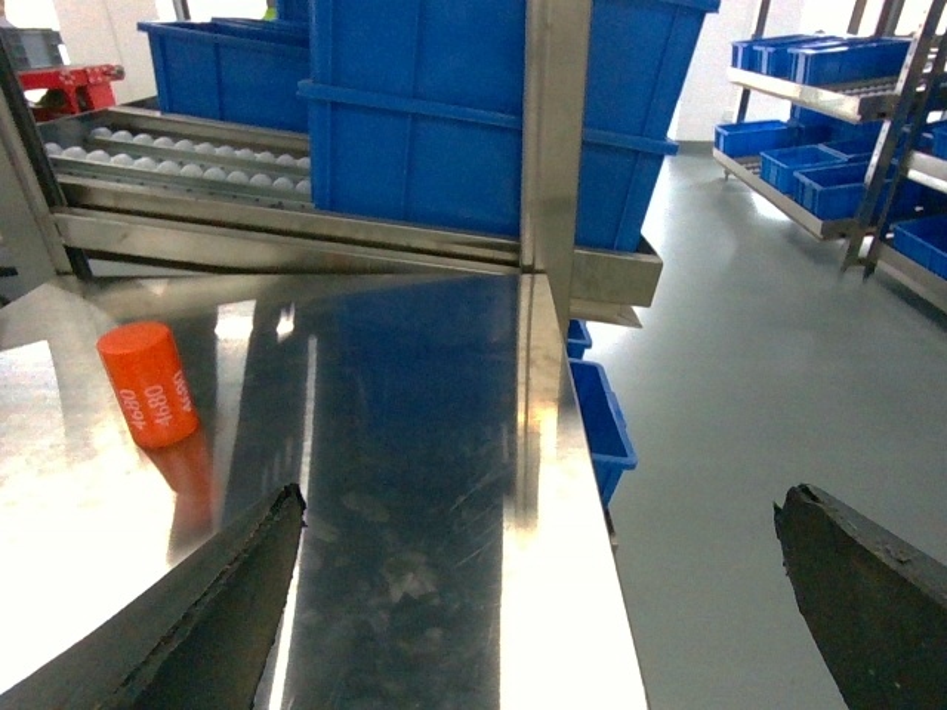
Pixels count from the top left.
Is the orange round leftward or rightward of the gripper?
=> left
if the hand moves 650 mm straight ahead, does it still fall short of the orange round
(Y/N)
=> N
